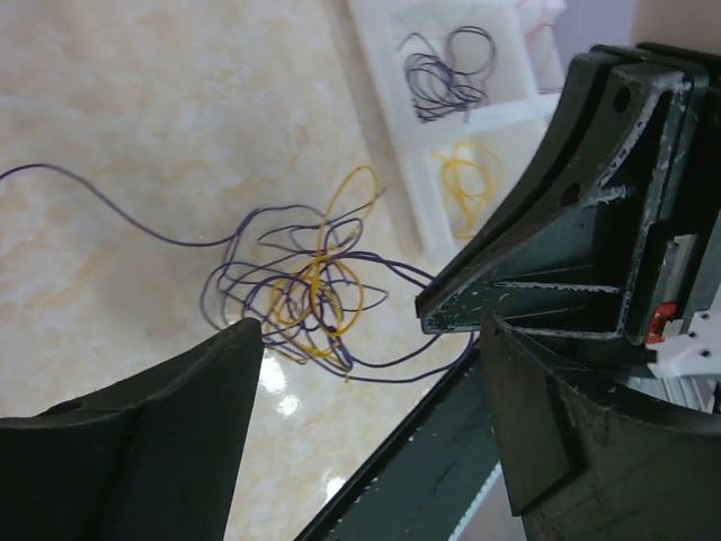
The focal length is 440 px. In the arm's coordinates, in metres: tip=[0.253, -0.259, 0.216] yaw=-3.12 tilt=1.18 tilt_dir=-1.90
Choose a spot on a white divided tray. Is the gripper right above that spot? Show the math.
White divided tray: pixel (459, 124)
Going straight down, the gripper lands at: (186, 339)
Gap right in the picture ~ 0.200 m
Gap up in the picture ~ 0.193 m
Picture right, in the arm's axes = (cos(yaw), sin(yaw)) = (cos(-3.12), sin(-3.12)) = (-1.000, -0.022)
Picture up, in the arm's axes = (-sin(yaw), cos(yaw)) = (0.022, -1.000)
Move = gap right * picture right + gap up * picture up = 0.200 * (-1.000, -0.022) + 0.193 * (0.022, -1.000) = (-0.196, -0.197) m
Target = tip + move = (0.253, -0.259) + (-0.196, -0.197) = (0.057, -0.456) m
Length of the move = sqrt((-0.196)**2 + (-0.197)**2) = 0.278 m
Lined up (within 0.02 m)? 0.278 >= 0.02, so no
